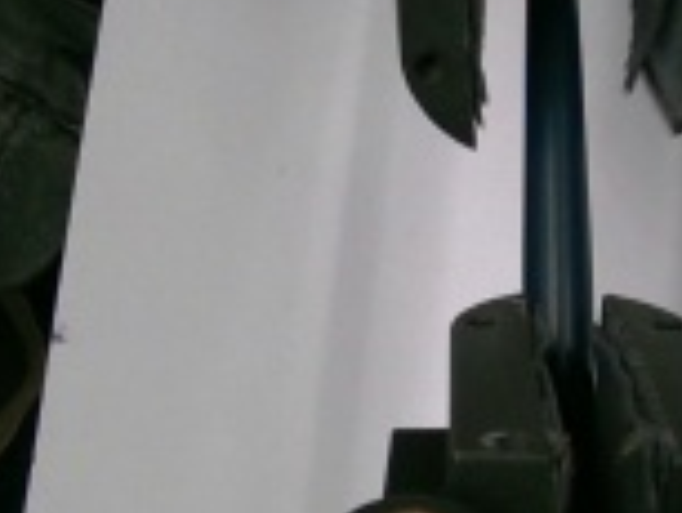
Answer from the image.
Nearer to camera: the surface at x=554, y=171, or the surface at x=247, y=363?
The surface at x=554, y=171, I think.

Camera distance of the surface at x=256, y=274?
Depth: 0.206 metres.

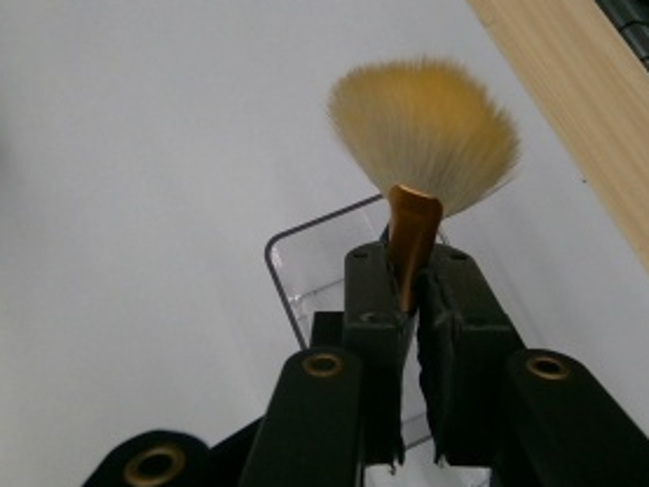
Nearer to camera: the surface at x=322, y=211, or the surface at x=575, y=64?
The surface at x=322, y=211, I think.

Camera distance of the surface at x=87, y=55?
Depth: 0.324 metres.

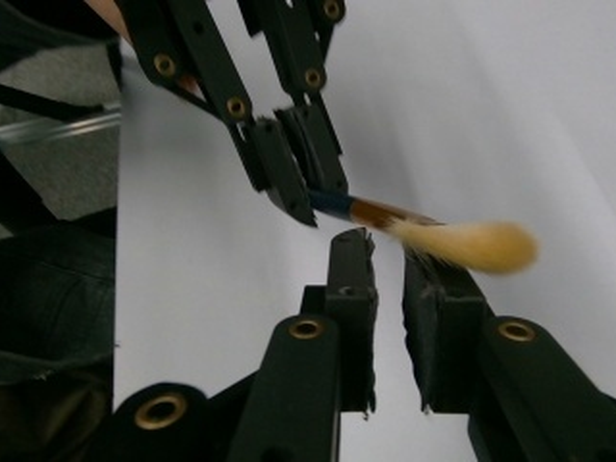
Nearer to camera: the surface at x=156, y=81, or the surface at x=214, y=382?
The surface at x=156, y=81, I think.

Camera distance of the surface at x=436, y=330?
Depth: 0.069 metres.

